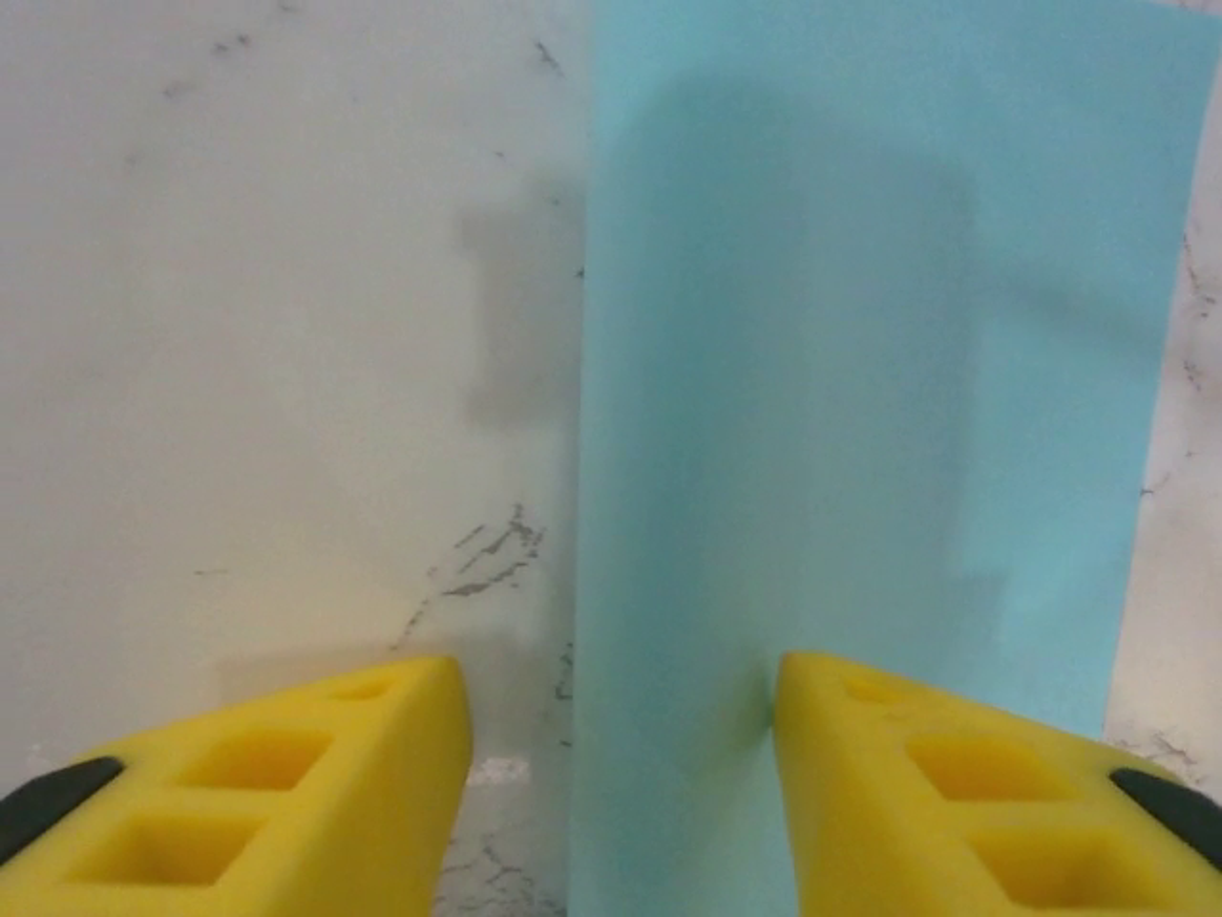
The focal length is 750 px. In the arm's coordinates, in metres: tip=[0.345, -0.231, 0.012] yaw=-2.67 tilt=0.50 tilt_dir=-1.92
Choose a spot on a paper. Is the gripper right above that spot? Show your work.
Paper: pixel (860, 381)
Where the gripper would land: (614, 685)
Error right in the picture ≈ 0.035 m
Error up in the picture ≈ 0.038 m
Picture right, in the arm's axes = (cos(yaw), sin(yaw)) = (cos(-2.67), sin(-2.67)) = (-0.891, -0.454)
Picture up, in the arm's axes = (-sin(yaw), cos(yaw)) = (0.454, -0.891)
Move = error right × picture right + error up × picture up = 0.035 × (-0.891, -0.454) + 0.038 × (0.454, -0.891) = (-0.014, -0.050) m
New position = tip + move = (0.345, -0.231) + (-0.014, -0.050) = (0.331, -0.281) m
Distance to move = √((-0.014)² + (-0.050)²) = 0.052 m
Lined up (within 0.02 m)? 0.052 ≥ 0.02, so no
